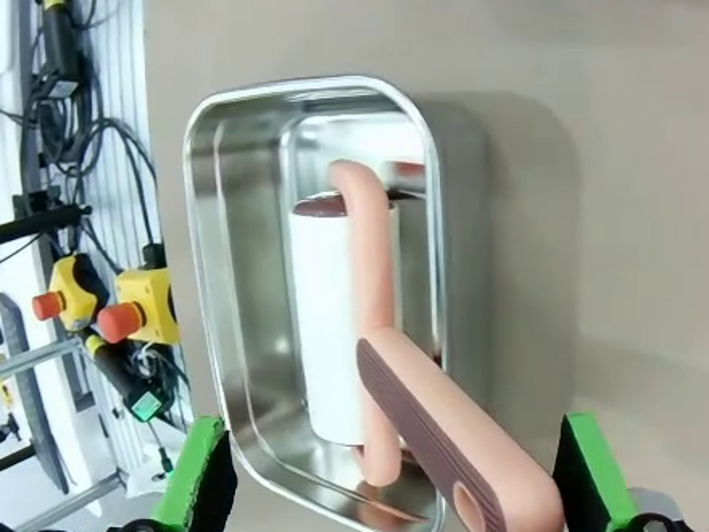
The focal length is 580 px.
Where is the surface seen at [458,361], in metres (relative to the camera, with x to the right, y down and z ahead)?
(0.036, 0.033, 0.197)

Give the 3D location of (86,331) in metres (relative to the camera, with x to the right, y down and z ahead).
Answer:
(-0.390, 0.092, 0.785)

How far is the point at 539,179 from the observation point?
20.9cm

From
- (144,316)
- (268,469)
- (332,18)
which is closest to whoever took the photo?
(332,18)

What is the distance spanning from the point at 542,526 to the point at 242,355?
19.4 centimetres

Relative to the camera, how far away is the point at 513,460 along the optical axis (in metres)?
0.126

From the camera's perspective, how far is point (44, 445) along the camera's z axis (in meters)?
1.064

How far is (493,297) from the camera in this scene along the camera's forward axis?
0.233m

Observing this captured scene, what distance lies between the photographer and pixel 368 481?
23.9cm

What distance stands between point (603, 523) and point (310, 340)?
0.523ft

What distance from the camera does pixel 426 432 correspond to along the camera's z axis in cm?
15.5

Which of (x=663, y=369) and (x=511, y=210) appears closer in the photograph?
(x=663, y=369)

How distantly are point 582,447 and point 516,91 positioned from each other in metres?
0.137

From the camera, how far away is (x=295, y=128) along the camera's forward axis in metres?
0.270

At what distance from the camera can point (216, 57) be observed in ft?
0.999

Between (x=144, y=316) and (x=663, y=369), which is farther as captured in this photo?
(x=144, y=316)

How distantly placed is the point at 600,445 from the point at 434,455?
46 millimetres

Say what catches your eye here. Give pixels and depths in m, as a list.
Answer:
- handle (447, 447): 0.141 m
- steel pan (213, 286): 0.266 m
- white roll (326, 318): 0.231 m
